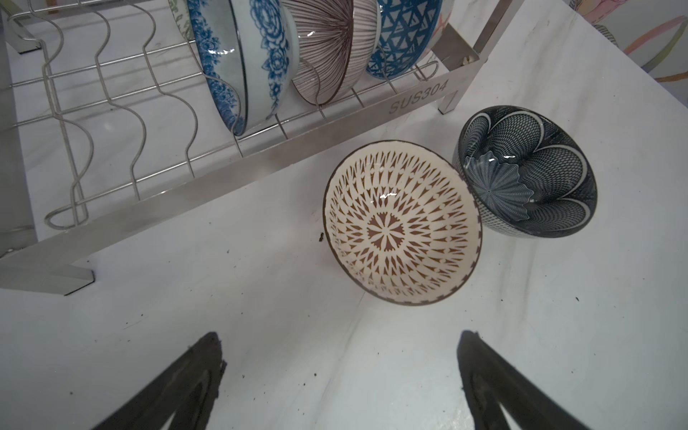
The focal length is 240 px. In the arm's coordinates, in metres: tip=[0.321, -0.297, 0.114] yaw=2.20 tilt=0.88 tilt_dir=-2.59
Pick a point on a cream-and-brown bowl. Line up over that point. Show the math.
Cream-and-brown bowl: at (402, 223)
Spot straight below the gripper: (325, 335)
Error right in the picture ≈ 0.066 m
Error up in the picture ≈ 0.084 m
Picture right, in the arm's axes = (cos(yaw), sin(yaw)) = (cos(2.20), sin(2.20)) = (-0.589, 0.808)
Picture up, in the arm's axes = (-sin(yaw), cos(yaw)) = (-0.808, -0.589)
Move = error right × picture right + error up × picture up = 0.066 × (-0.589, 0.808) + 0.084 × (-0.808, -0.589) = (-0.107, 0.004) m
New position = tip + move = (0.321, -0.297) + (-0.107, 0.004) = (0.214, -0.293) m
Length of the move = √((-0.107)² + 0.004²) = 0.107 m
Lined up before moving (within 0.02 m)? 0.107 ≥ 0.02, so no
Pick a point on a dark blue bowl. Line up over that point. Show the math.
Dark blue bowl: at (525, 171)
Spot straight below the gripper: (325, 335)
Error right in the picture ≈ 0.192 m
Error up in the picture ≈ 0.133 m
Picture right, in the arm's axes = (cos(yaw), sin(yaw)) = (cos(2.20), sin(2.20)) = (-0.589, 0.808)
Picture up, in the arm's axes = (-sin(yaw), cos(yaw)) = (-0.808, -0.589)
Move = error right × picture right + error up × picture up = 0.192 × (-0.589, 0.808) + 0.133 × (-0.808, -0.589) = (-0.221, 0.077) m
New position = tip + move = (0.321, -0.297) + (-0.221, 0.077) = (0.100, -0.220) m
Length of the move = √((-0.221)² + 0.077²) = 0.234 m
Lined up before moving (within 0.02 m)? 0.234 ≥ 0.02, so no
